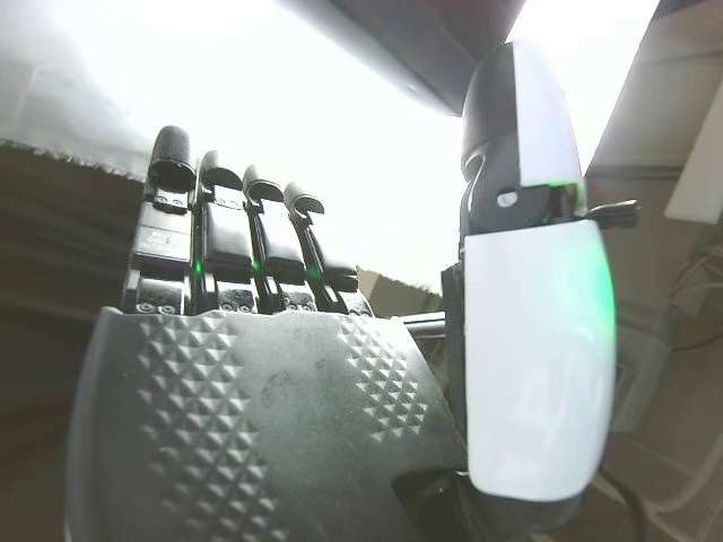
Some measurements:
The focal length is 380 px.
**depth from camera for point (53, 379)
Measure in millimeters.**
476 mm

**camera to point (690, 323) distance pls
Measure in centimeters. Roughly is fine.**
145 cm

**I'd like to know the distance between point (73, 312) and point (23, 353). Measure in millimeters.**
74 mm

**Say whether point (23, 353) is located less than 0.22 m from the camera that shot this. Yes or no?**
No

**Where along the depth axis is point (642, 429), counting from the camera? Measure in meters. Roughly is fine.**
1.59 m

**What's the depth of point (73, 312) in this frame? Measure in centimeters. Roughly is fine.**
47 cm

